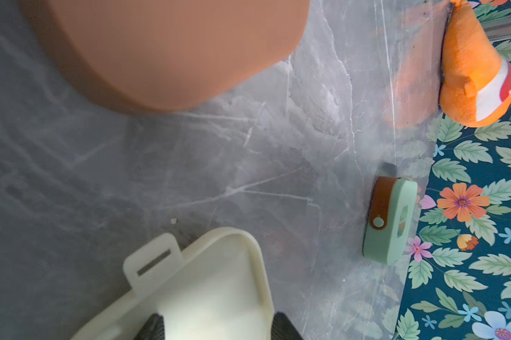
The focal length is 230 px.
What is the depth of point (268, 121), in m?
0.139
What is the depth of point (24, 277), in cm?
7.4
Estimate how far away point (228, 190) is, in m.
0.127
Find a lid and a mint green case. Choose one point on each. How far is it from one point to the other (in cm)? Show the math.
Lid: pixel (203, 286), depth ≈ 12.8 cm
Mint green case: pixel (384, 243), depth ≈ 29.0 cm
Offset in the image plane ≈ 21.4 cm
Depth offset = 29.0 - 12.8 = 16.2 cm
Distance = √(offset in the image plane² + depth offset²) = √(21.4² + 16.2²) = 26.8 cm
